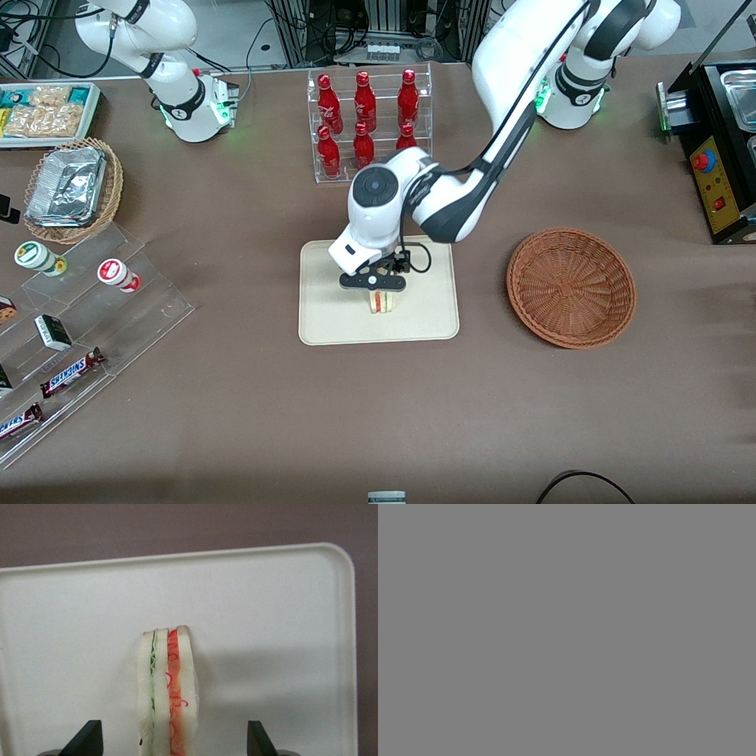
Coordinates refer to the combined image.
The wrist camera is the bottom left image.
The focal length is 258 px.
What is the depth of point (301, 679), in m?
0.280
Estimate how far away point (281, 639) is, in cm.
27.4
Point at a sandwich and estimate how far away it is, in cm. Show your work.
Pixel: (168, 706)
Endpoints: (137, 712), (197, 711)
Size in pixels = sqrt((197 - 137)^2 + (712 - 711)^2) = 60 px
Real size ≈ 4.8 cm
Depth = focal length * real size / size in pixels = 258 * 4.8 / 60 = 20.6 cm
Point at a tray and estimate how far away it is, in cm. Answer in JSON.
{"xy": [281, 613], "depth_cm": 27.2}
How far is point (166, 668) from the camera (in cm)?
23.0
